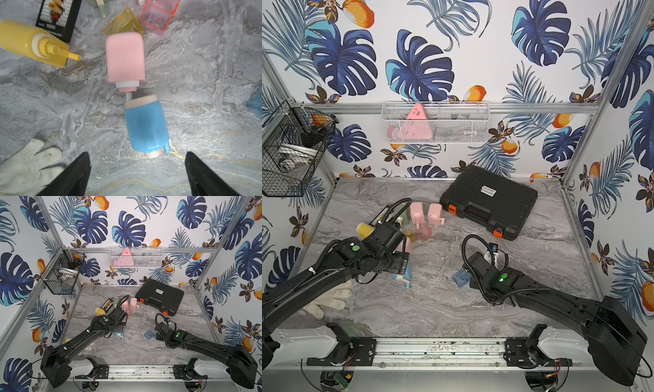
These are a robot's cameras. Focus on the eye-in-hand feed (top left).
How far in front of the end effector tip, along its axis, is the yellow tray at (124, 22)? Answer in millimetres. 201 millimetres ahead.
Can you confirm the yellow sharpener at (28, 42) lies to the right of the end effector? no
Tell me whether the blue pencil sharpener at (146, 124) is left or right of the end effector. Right for the blue pencil sharpener at (146, 124).
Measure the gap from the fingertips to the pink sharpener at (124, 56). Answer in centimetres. Around 11.7 centimetres, I'd say.
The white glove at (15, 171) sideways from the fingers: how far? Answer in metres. My estimate is 0.259 metres left.
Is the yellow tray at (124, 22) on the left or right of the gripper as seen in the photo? Pretty sure it's left.
